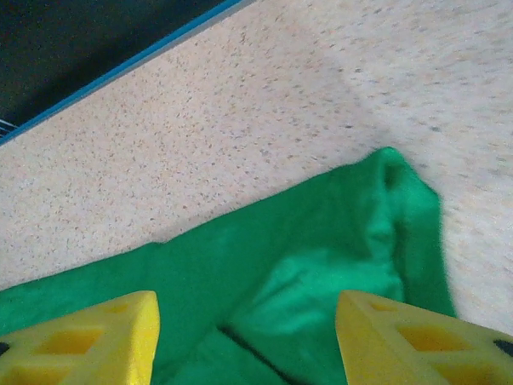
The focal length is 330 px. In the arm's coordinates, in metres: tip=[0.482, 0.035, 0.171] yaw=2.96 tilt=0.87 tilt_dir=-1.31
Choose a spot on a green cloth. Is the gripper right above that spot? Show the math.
Green cloth: pixel (247, 284)
Spot straight below the gripper: (349, 296)
Offset right in the image ≈ -0.074 m
Offset up in the image ≈ 0.009 m
Image right, in the arm's axes = (cos(yaw), sin(yaw)) = (cos(2.96), sin(2.96)) = (-0.984, 0.181)
Image up, in the arm's axes = (-sin(yaw), cos(yaw)) = (-0.181, -0.984)
Move = offset right × image right + offset up × image up = -0.074 × (-0.984, 0.181) + 0.009 × (-0.181, -0.984) = (0.071, -0.022) m
Target = tip + move = (0.482, 0.035) + (0.071, -0.022) = (0.553, 0.013) m
Length of the move = √(0.071² + (-0.022)²) = 0.074 m
Lined up (within 0.02 m)? 0.074 ≥ 0.02, so no
